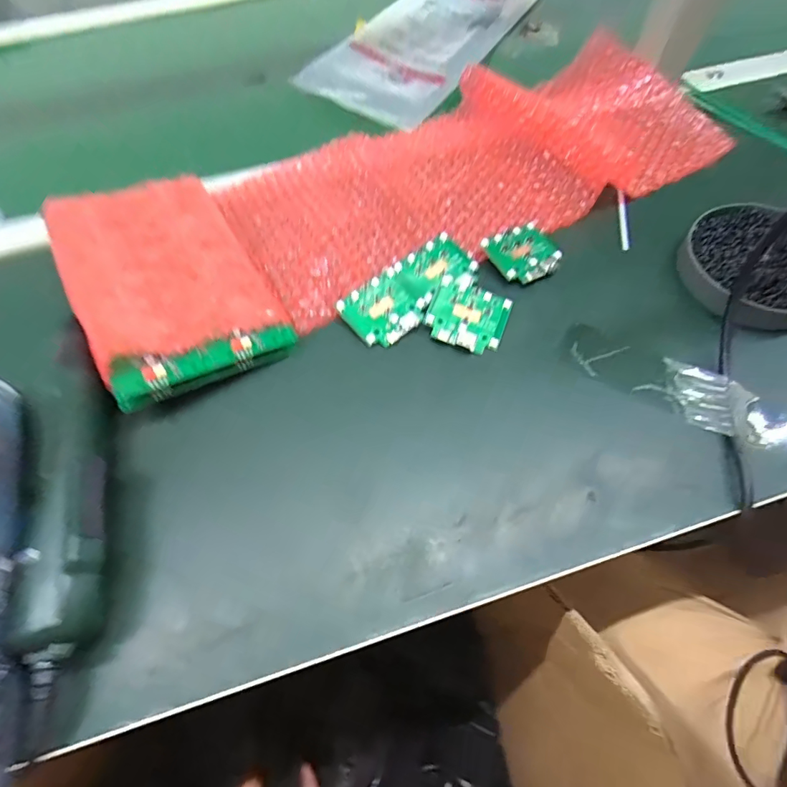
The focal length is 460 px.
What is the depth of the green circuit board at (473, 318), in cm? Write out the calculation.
Opposite edges: (429, 305), (504, 331)
Physical size ≈ 6.2 cm
Size in the image = √((504 - 429)² + (331 - 305)²) = 79 px
Distance = focal length × physical size / size in the image = 460 × 6.2 / 79 = 36.1 cm
